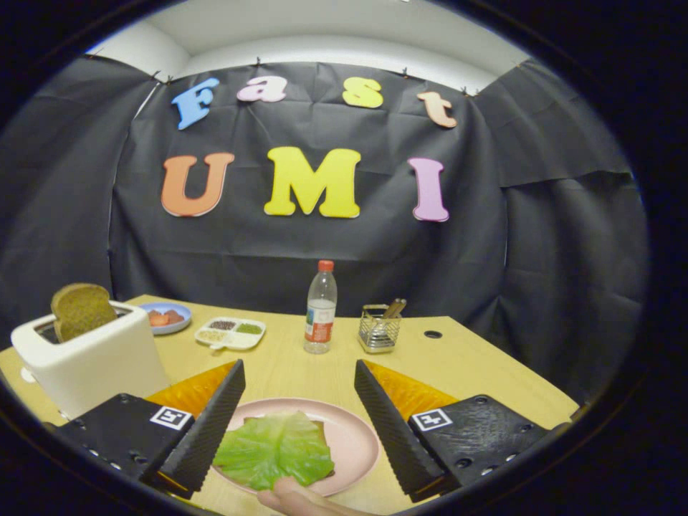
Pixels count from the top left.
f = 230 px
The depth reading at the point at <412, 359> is 48.4 cm.
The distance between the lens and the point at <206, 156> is 75.2 cm.
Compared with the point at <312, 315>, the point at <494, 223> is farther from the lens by 42.2 cm.
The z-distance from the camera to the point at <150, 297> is 63.7 cm.
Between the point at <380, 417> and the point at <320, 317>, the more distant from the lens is the point at <320, 317>.
